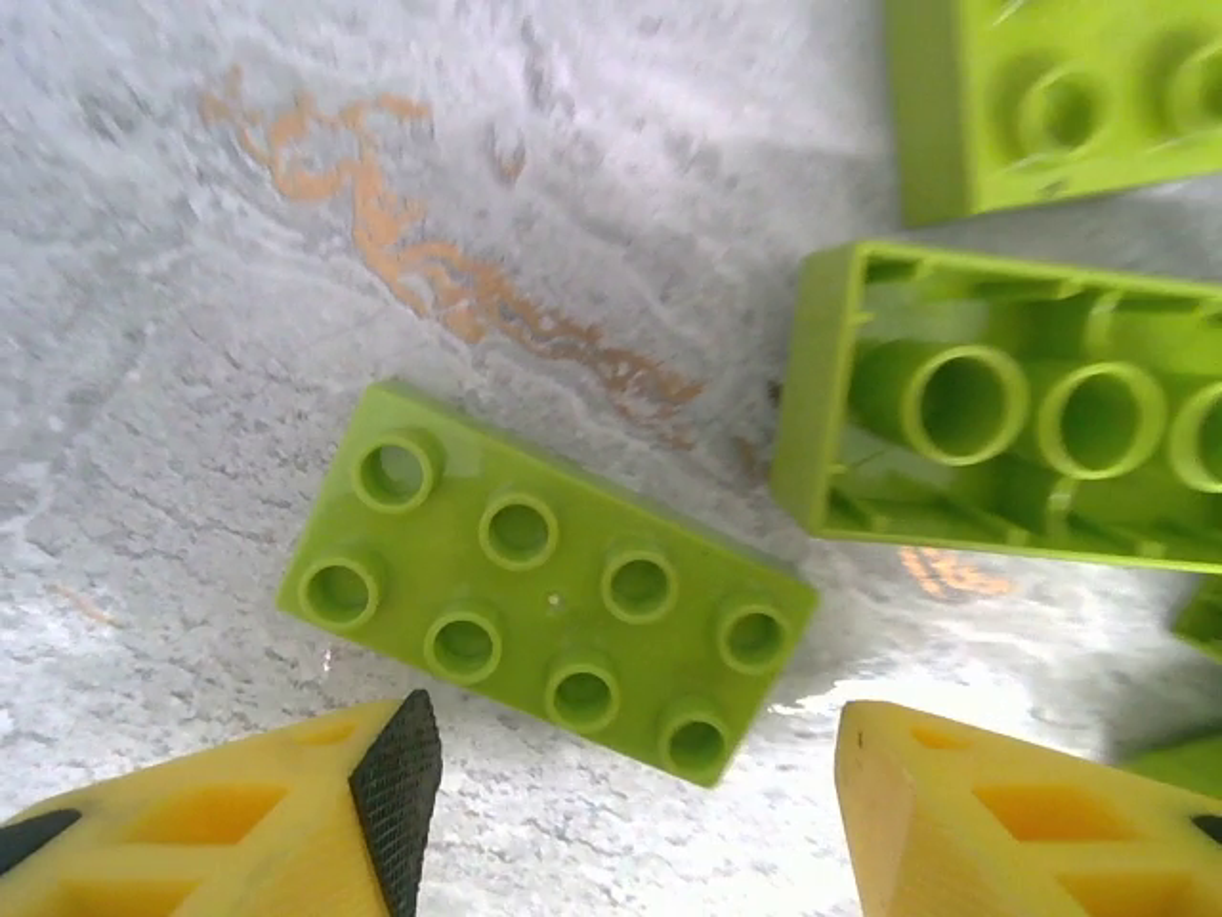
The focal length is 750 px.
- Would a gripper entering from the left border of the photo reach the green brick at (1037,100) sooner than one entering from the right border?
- no
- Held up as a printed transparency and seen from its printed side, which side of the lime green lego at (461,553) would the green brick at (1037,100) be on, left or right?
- right
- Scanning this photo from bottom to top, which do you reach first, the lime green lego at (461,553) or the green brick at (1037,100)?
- the lime green lego
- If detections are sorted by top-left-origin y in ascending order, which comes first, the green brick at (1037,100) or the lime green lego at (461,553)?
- the green brick
